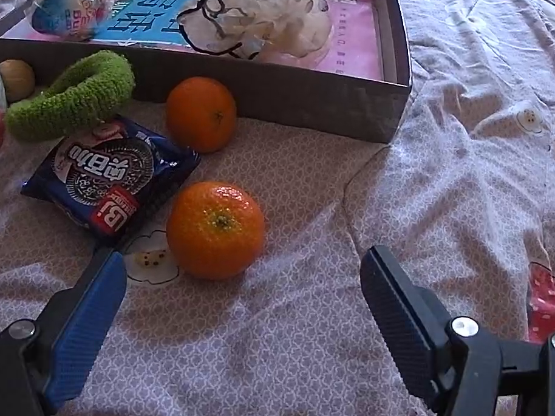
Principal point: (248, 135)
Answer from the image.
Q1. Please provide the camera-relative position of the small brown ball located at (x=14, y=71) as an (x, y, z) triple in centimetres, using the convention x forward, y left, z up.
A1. (21.2, 15.5, 5.5)

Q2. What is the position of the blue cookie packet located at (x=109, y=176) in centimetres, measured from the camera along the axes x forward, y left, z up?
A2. (15.6, 6.0, -1.0)

